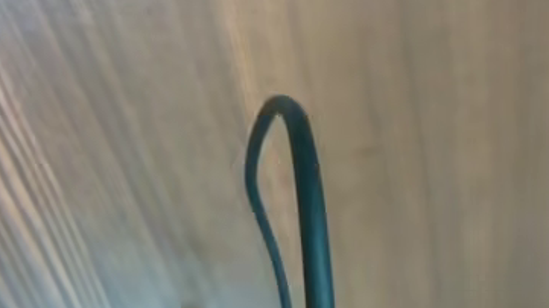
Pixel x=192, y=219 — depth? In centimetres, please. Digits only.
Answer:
33.7
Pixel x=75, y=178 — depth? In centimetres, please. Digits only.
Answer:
29.5
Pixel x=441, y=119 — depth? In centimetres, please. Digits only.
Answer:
42.9
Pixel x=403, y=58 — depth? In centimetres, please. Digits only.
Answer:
39.2
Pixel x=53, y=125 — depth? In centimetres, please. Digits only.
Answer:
28.3
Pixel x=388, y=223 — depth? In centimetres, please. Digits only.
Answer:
43.0
